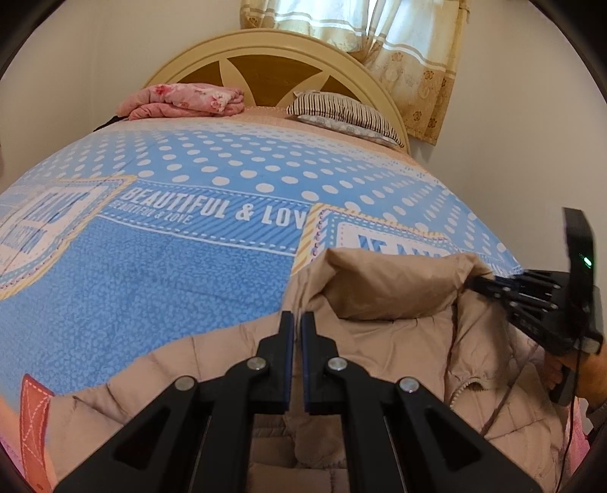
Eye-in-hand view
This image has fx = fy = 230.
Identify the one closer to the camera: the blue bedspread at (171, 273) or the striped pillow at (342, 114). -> the blue bedspread
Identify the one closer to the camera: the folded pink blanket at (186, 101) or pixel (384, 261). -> pixel (384, 261)
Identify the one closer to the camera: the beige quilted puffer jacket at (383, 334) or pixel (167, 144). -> the beige quilted puffer jacket at (383, 334)
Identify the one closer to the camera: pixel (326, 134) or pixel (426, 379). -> pixel (426, 379)
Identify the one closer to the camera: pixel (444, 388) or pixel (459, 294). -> pixel (444, 388)
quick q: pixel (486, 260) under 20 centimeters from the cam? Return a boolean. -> false
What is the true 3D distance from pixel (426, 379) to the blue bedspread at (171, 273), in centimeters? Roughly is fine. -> 24 centimeters
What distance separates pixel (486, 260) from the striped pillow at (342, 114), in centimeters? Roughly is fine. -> 96 centimeters
